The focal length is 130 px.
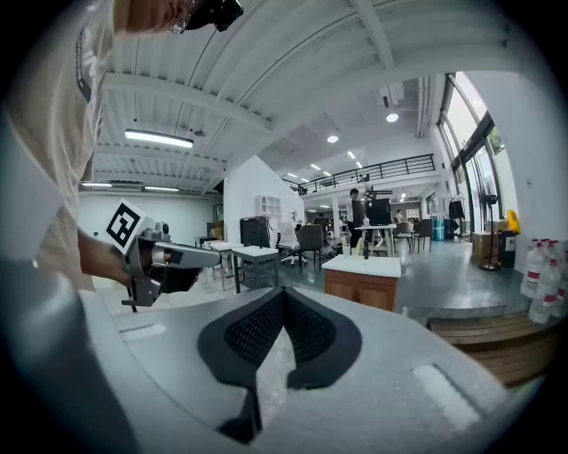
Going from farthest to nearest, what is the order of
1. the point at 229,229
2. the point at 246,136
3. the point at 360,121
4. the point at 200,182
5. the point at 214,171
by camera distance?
1. the point at 360,121
2. the point at 200,182
3. the point at 214,171
4. the point at 229,229
5. the point at 246,136

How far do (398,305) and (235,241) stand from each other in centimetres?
305.3

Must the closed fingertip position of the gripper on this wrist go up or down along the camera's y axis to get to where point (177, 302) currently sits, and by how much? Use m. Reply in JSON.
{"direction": "down", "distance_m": 1.199}

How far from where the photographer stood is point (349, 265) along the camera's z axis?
0.994 meters

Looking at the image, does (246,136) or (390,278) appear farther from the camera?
(246,136)

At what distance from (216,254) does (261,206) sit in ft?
13.864

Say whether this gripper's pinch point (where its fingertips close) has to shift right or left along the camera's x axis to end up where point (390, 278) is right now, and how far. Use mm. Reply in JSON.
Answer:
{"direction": "right", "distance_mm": 715}

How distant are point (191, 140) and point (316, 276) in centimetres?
294.4

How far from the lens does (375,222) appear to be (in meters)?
2.092

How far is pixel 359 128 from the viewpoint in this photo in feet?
17.579

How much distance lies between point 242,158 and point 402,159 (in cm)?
681.9

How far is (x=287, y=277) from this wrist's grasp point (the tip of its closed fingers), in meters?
2.119

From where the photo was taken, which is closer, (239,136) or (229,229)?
(239,136)

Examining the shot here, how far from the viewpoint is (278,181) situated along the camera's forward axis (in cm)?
516.9

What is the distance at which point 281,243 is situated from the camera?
2.679m

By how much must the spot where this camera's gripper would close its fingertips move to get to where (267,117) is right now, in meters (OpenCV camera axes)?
(-0.264, -1.740, 1.683)

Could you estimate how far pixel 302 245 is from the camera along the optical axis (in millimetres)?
2056

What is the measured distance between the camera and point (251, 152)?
97.51 inches

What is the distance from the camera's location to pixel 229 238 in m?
2.893

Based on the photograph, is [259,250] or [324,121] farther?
[324,121]

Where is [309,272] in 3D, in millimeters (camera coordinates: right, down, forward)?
(416, 836, 2143)

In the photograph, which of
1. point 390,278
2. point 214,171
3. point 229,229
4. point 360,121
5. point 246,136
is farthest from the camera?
point 360,121

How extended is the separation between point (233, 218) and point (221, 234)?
0.983m

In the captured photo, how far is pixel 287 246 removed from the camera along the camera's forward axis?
251.5cm

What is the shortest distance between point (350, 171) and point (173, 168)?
773.3 cm

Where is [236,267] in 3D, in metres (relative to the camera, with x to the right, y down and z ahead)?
(-0.769, 0.710, 2.006)

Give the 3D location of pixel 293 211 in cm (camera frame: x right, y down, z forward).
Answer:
(37.6, -50.2, 568.9)
